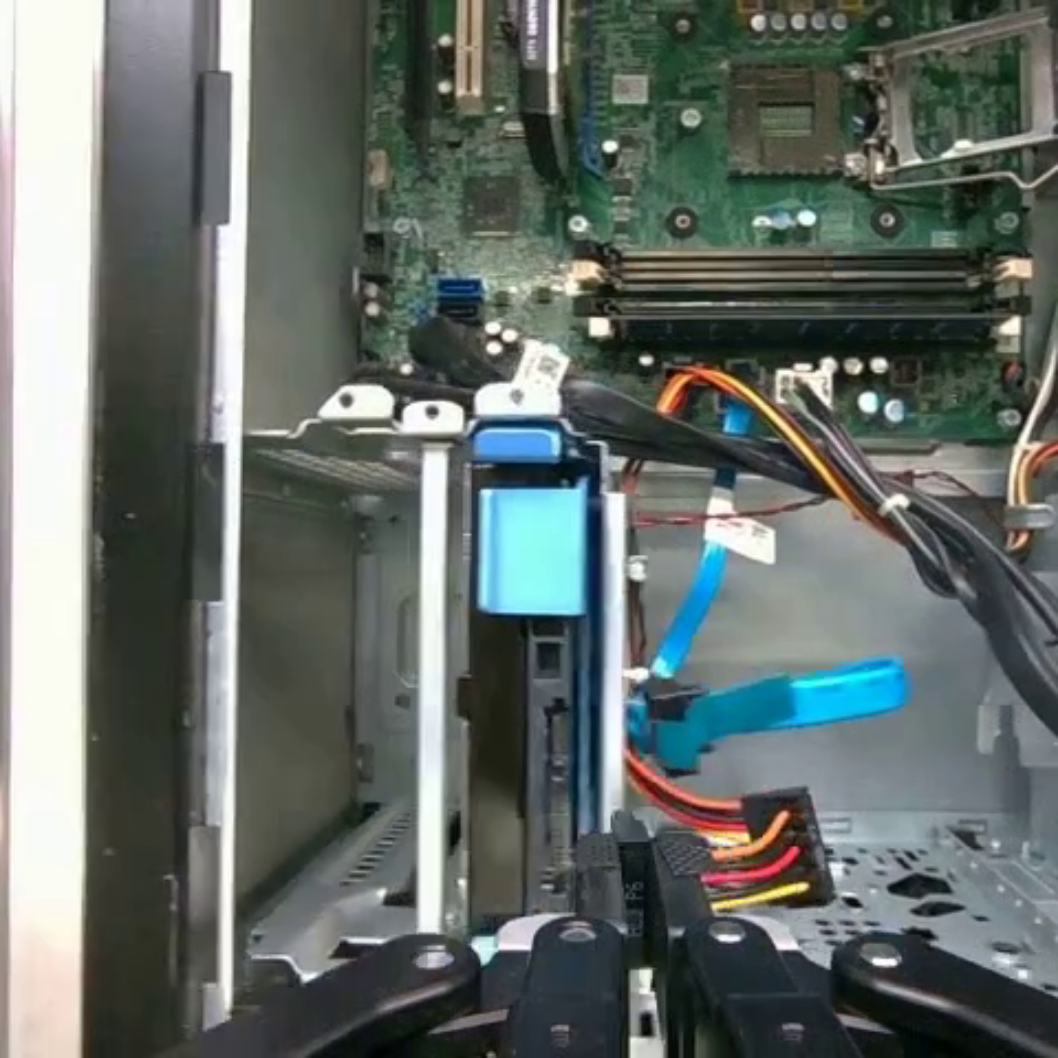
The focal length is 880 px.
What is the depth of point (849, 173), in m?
0.319
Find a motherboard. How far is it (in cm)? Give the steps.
Position in the image: (613, 181)
Edge pixels: (366, 223), (1023, 223)
Span in the image = 1023 − 366 = 657 px
Real span ≈ 24.1 cm
Distance = focal length × real span / span in the image = 880 × 24.1 / 657 = 32.3 cm
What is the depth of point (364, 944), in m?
0.194
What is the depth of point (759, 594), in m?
0.337
